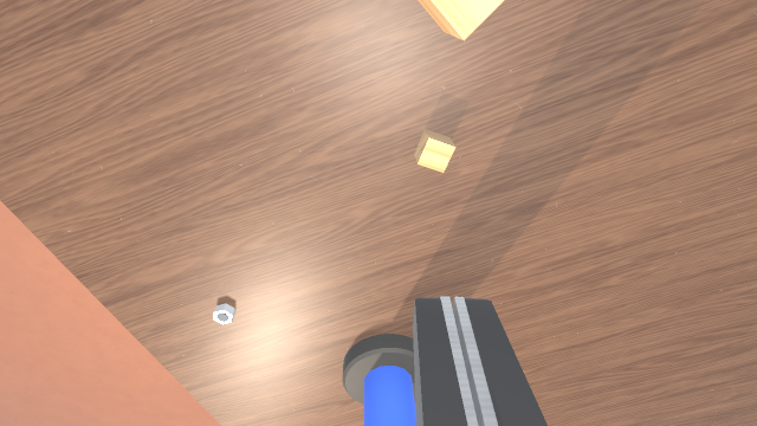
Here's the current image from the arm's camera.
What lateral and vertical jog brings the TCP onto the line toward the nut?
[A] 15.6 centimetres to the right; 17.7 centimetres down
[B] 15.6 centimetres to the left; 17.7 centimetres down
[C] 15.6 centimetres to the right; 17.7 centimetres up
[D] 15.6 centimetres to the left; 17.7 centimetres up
B
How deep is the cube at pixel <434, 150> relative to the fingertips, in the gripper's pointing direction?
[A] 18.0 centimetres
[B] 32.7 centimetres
A
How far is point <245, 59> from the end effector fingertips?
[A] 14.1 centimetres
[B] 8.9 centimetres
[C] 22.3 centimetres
C
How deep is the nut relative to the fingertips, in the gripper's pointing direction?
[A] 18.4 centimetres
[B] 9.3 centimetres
A
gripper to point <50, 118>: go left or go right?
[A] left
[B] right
A
